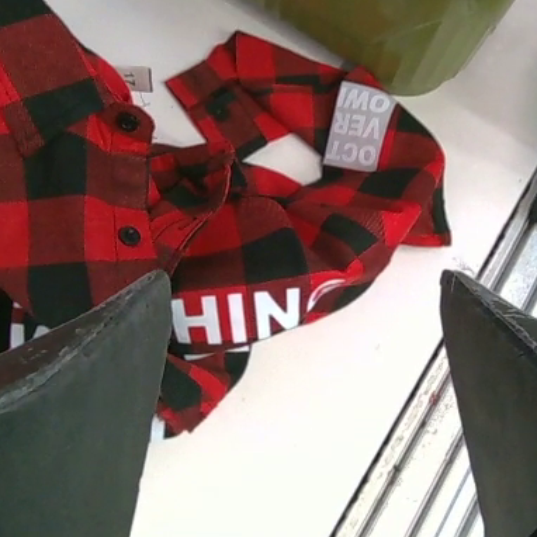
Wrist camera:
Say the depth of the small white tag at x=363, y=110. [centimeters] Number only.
44.6
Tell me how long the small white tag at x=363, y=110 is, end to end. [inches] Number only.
2.7
